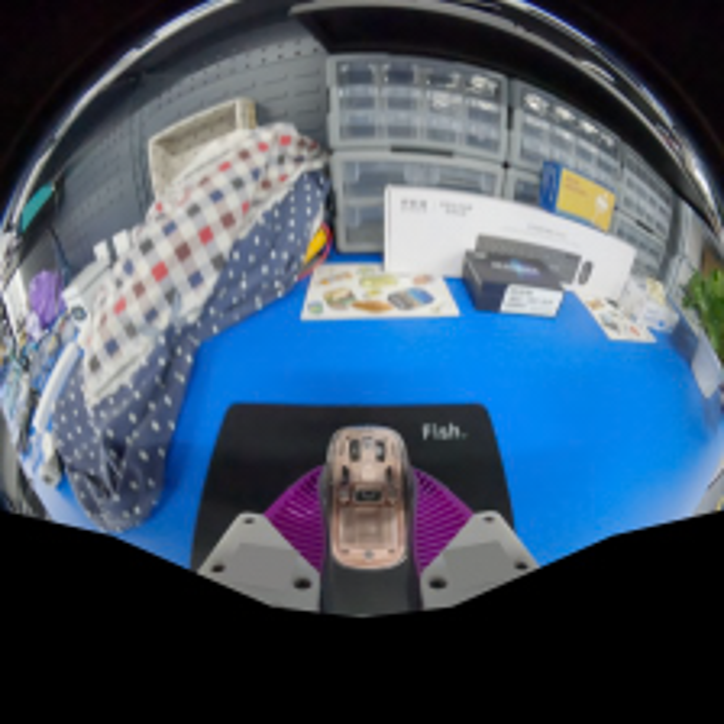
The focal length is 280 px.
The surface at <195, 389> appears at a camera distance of 11 inches.
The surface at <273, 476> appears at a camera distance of 9 inches.
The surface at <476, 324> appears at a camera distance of 14 inches.
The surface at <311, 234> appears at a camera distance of 16 inches.
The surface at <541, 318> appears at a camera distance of 14 inches.
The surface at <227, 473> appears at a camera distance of 8 inches.
